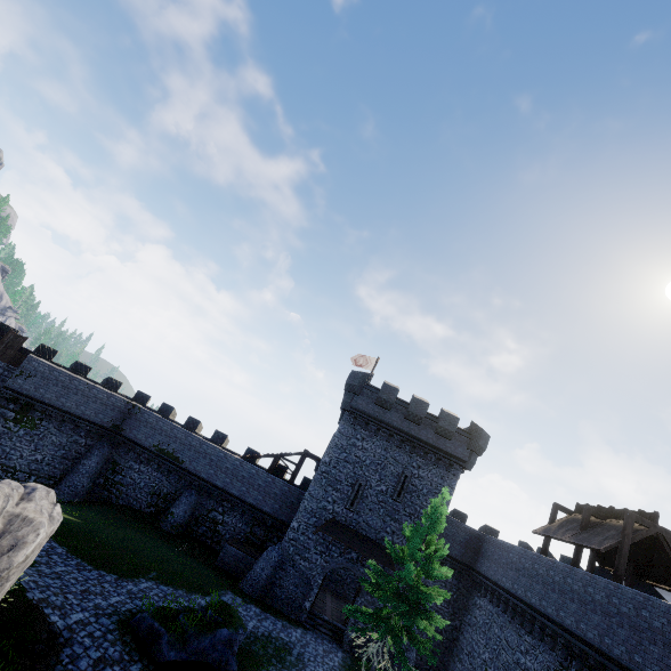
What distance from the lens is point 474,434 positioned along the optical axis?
90.0ft

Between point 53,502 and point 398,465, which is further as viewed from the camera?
point 398,465

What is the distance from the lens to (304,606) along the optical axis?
23609 mm

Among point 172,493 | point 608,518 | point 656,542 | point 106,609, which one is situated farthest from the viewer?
point 172,493

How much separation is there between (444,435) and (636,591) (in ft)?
47.1

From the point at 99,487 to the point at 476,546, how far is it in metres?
30.2

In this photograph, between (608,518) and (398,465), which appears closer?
(608,518)

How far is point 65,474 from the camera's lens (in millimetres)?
29120

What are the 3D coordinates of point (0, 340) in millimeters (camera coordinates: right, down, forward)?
(-23575, 583, 26612)

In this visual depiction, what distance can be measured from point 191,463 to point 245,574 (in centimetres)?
952

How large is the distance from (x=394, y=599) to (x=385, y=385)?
47.9 feet

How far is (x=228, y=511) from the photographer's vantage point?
29093 millimetres

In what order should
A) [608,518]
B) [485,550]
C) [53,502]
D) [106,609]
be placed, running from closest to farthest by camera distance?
1. [53,502]
2. [106,609]
3. [608,518]
4. [485,550]

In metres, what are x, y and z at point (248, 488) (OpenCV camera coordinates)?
(-6.97, 12.62, 29.27)

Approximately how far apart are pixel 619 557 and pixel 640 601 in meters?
3.16

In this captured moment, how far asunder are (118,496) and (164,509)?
13.0 ft

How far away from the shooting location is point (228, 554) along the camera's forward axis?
85.0 ft

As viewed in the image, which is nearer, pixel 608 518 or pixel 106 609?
pixel 106 609

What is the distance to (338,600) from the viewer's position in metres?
29.1

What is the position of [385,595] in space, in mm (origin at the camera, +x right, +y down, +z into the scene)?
(2339, 12154, 16389)

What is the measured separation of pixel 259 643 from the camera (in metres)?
18.4

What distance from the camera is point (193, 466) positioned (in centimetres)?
2986

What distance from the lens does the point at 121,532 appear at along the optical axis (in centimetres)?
2321
